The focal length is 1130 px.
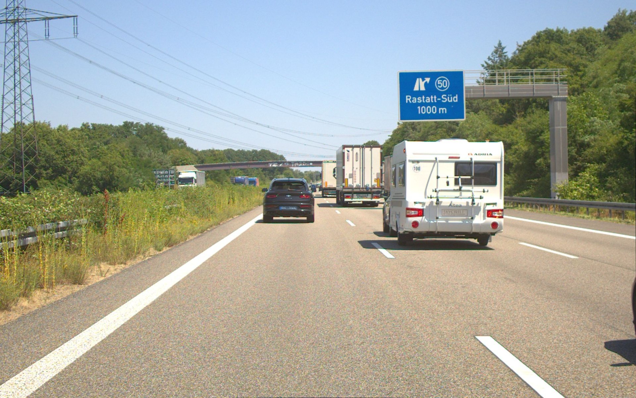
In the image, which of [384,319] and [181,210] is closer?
[384,319]

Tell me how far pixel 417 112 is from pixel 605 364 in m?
58.7

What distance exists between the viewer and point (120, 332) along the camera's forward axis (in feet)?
37.5

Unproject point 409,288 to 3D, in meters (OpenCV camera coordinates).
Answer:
(1.34, 1.34, 16.31)

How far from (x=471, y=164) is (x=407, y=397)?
16.9m

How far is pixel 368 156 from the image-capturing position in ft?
237

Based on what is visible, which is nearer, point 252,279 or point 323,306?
point 323,306

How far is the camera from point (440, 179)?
24.6 metres

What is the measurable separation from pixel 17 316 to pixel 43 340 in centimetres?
219

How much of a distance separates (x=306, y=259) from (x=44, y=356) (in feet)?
40.9

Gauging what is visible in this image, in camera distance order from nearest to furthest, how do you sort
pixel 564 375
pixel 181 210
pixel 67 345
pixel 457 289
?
pixel 564 375
pixel 67 345
pixel 457 289
pixel 181 210

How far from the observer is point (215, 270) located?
19541mm

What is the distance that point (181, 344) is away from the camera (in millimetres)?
10559

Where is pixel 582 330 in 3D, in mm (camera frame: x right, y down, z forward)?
(2739, 1387, 11679)

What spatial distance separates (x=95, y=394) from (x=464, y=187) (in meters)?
17.2

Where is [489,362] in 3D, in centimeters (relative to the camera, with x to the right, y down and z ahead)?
(148, 141, 963)

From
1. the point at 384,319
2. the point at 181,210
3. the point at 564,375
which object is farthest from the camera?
the point at 181,210

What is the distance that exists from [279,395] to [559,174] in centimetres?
6504

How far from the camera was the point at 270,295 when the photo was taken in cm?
1524

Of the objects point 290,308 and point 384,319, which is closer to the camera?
point 384,319

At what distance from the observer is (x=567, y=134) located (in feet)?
225

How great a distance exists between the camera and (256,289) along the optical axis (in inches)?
629

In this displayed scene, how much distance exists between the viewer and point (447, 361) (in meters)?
9.77
